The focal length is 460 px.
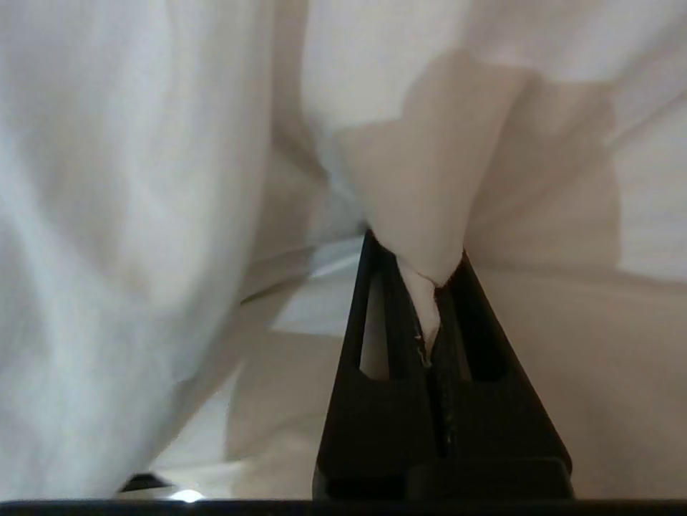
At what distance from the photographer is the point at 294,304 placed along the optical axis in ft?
0.458

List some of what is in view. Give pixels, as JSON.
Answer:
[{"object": "duvet", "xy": [436, 186]}]

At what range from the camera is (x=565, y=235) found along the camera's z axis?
0.118 m

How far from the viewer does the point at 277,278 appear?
0.457 ft

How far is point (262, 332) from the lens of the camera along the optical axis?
0.464 feet

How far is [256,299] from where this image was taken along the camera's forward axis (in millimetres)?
142

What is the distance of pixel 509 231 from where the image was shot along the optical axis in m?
0.123
